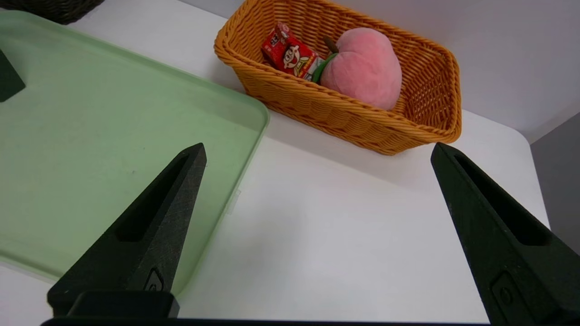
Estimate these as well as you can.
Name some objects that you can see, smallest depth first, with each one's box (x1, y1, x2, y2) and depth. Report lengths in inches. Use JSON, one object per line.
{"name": "black plastic part", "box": [68, 291, 179, 319], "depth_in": 2.2}
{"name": "black plastic part", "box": [431, 143, 580, 325], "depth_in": 2.6}
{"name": "black plastic part", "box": [48, 144, 206, 316], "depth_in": 2.7}
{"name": "light green tray", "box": [0, 11, 269, 294], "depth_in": 12.9}
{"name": "pink plush peach", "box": [320, 28, 402, 110], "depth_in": 13.6}
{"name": "red snack packet", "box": [262, 22, 324, 81], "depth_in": 15.3}
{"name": "brown wicker basket", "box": [214, 0, 461, 155], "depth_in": 15.4}

